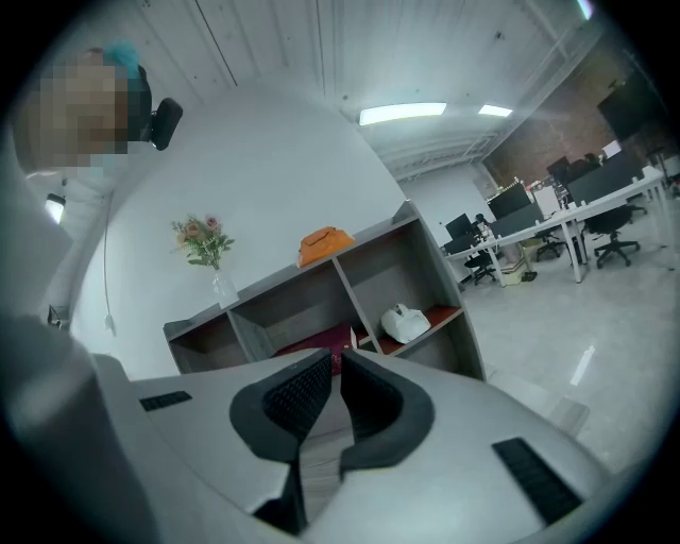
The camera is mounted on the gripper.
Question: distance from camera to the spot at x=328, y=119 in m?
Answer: 0.60 meters

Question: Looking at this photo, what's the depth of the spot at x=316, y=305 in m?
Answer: 0.49 meters

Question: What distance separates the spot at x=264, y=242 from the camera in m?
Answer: 0.53 meters

